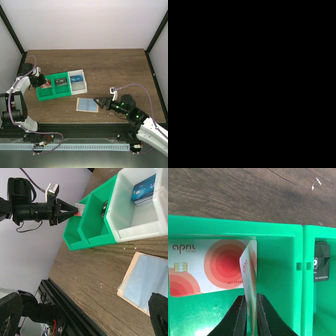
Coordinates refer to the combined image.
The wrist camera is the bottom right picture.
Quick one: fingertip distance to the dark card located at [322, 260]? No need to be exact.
15 centimeters.

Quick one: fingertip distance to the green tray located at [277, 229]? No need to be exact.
6 centimeters.

